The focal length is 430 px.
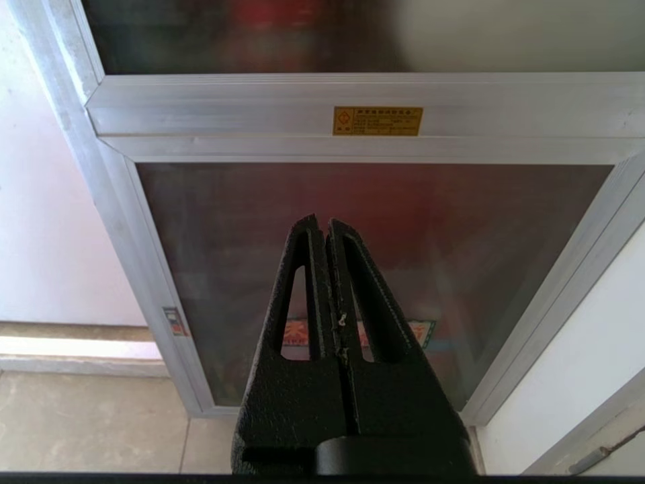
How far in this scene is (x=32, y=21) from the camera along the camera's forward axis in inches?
14.63

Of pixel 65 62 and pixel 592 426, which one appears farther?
pixel 592 426

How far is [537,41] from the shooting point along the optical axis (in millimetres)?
390

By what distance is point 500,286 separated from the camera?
63.0 cm

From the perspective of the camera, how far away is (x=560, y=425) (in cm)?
70.5

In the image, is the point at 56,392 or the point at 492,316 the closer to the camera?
the point at 492,316

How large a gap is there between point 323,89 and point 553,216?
31.4 cm

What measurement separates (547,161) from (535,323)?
0.308 m

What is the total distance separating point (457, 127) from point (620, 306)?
0.340 meters

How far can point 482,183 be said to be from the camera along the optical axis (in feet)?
1.632

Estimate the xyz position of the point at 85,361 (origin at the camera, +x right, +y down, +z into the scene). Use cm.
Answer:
(-67.9, 34.2, 118.4)

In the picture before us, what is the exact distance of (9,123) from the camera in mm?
716

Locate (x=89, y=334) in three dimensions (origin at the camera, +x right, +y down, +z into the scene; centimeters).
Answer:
(-63.9, 25.3, 113.2)

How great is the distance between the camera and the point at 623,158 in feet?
1.544

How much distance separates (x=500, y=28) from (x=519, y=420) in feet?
2.360

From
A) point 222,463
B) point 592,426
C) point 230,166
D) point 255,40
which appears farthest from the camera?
point 222,463

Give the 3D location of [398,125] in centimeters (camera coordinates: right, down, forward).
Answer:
(7.5, -11.7, 44.2)

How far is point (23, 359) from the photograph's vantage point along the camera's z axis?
3.914 feet

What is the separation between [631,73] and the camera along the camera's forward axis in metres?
0.409

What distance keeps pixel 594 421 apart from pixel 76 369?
4.065ft

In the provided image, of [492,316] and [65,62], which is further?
[492,316]

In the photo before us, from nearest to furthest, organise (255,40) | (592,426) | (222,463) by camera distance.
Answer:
1. (255,40)
2. (592,426)
3. (222,463)

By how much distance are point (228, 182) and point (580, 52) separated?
36.7 centimetres
